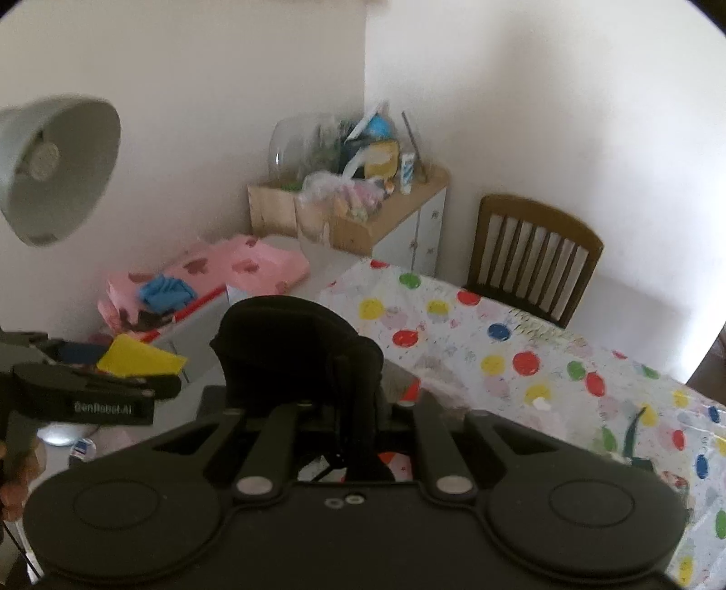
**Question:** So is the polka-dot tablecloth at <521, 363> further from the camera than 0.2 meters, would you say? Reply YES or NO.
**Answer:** YES.

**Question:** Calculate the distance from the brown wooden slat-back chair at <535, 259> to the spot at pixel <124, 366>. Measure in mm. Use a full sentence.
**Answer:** The brown wooden slat-back chair at <535, 259> and the spot at pixel <124, 366> are 1159 millimeters apart.

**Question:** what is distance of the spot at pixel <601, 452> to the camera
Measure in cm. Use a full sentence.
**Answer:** Measured from the camera, the spot at pixel <601, 452> is 32.0 centimeters away.

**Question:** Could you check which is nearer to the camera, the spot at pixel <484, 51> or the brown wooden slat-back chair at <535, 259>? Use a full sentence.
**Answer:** Out of the spot at pixel <484, 51> and the brown wooden slat-back chair at <535, 259>, closest to the camera is the spot at pixel <484, 51>.

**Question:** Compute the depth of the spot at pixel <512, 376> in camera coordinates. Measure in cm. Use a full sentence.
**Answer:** The spot at pixel <512, 376> has a depth from the camera of 43.0 centimeters.

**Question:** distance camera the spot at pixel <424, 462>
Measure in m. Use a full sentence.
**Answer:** The spot at pixel <424, 462> lies at roughly 0.070 meters from the camera.

